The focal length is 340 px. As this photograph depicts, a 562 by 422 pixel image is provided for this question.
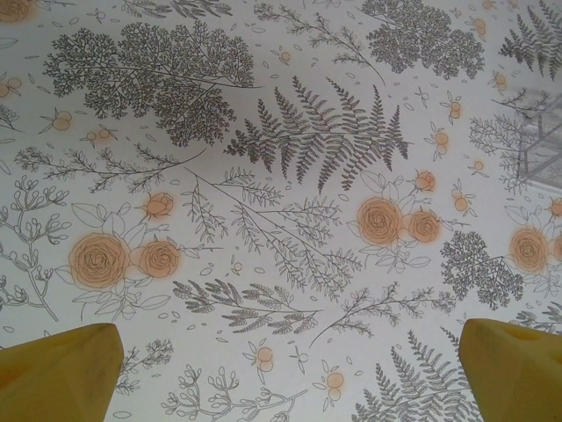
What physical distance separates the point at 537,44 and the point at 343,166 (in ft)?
0.838

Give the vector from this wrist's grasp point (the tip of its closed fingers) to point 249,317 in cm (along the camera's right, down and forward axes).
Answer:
(-2.7, 4.5, 16.1)

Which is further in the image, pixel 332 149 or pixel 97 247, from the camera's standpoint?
pixel 332 149

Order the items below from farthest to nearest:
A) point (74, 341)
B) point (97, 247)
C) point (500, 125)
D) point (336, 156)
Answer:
point (500, 125), point (336, 156), point (97, 247), point (74, 341)

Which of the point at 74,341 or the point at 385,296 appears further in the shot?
the point at 385,296

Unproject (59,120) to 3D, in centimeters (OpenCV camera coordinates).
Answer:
(-16.6, -6.8, 25.0)

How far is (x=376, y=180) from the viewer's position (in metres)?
0.291

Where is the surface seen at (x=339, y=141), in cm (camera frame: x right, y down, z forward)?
(4.7, -6.0, 29.0)

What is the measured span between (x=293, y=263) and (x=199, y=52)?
187 mm

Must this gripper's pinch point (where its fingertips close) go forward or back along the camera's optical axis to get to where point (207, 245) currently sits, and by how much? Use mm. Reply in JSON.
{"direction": "forward", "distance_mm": 163}

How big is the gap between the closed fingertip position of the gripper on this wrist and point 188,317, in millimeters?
174

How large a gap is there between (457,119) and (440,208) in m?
0.088

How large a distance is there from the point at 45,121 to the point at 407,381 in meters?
0.340

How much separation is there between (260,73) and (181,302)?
0.193 meters

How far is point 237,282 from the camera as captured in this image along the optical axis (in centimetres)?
25.7

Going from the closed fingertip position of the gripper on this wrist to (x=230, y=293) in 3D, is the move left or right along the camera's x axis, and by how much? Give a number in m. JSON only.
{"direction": "left", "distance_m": 0.042}

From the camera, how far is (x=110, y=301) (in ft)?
0.784

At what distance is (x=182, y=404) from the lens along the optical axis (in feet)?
0.778

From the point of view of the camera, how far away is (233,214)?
264mm

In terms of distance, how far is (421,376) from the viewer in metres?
0.272

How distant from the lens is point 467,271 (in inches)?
11.56

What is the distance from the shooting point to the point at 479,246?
0.299 m

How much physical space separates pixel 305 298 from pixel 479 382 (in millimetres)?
184

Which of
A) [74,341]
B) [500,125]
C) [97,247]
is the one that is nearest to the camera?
[74,341]

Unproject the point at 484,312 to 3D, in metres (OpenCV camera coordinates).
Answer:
(0.172, 0.087, 0.291)

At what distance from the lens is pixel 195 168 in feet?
0.865

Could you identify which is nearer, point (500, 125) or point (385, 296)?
point (385, 296)
